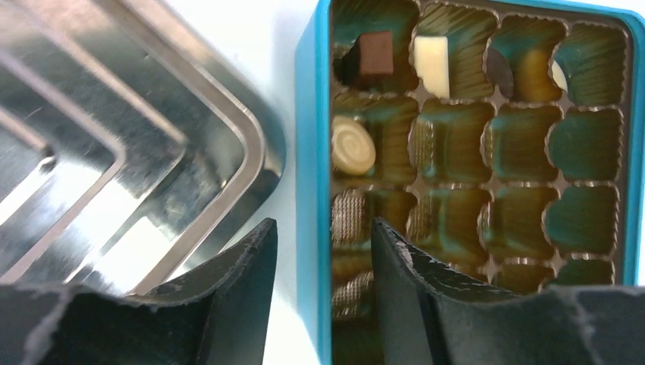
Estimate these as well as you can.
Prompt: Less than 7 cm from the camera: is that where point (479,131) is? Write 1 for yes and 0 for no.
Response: 0

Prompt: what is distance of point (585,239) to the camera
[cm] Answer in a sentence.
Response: The distance from the camera to point (585,239) is 18.8 cm.

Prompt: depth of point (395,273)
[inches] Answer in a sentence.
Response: From the lens, point (395,273) is about 3.7 in away.

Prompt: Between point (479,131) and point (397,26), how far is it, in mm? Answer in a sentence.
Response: The distance of point (397,26) from point (479,131) is about 66 mm.

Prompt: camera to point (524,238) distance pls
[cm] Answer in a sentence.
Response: The range from the camera to point (524,238) is 18.4 cm.

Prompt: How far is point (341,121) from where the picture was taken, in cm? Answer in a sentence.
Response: Point (341,121) sits 17.1 cm from the camera.

